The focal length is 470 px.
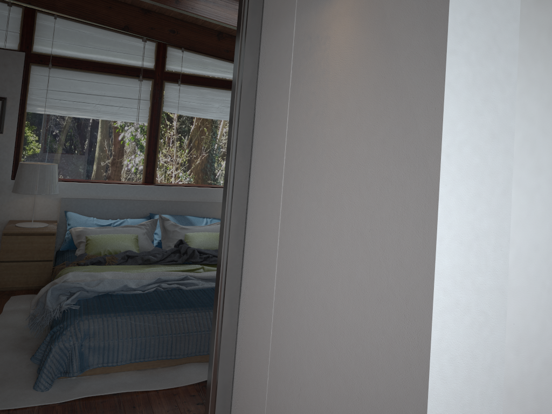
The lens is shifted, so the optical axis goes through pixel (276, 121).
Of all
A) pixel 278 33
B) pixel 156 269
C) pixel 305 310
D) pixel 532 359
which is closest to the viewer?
pixel 305 310

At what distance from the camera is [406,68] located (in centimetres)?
81

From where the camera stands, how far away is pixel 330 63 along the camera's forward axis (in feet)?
3.43

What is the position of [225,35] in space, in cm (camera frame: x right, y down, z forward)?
(-63, -107, 581)

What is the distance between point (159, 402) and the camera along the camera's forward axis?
251 cm

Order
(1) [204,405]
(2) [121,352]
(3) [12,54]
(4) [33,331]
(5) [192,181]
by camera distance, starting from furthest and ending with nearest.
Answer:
(5) [192,181], (3) [12,54], (4) [33,331], (2) [121,352], (1) [204,405]

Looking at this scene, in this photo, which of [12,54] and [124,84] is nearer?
[12,54]

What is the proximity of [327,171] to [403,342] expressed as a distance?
0.37 metres

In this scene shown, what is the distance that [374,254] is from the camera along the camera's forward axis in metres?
0.84

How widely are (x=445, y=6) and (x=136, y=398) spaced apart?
266 cm

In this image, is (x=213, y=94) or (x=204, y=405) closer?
(x=204, y=405)

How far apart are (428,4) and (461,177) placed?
284mm

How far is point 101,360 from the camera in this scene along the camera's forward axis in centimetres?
272

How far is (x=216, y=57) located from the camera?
5.72 metres

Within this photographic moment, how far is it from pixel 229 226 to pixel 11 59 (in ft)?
14.0

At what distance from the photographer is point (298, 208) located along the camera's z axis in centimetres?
112

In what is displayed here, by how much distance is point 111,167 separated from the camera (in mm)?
5188

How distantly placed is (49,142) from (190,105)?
5.04ft

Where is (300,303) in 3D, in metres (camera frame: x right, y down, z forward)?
(0.06, 0.41, 1.06)

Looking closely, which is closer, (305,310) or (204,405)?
(305,310)

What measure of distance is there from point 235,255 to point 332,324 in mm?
508

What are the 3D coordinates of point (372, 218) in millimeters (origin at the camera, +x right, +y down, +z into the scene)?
(175, 176, 852)

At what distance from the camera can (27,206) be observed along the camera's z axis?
4.72 meters
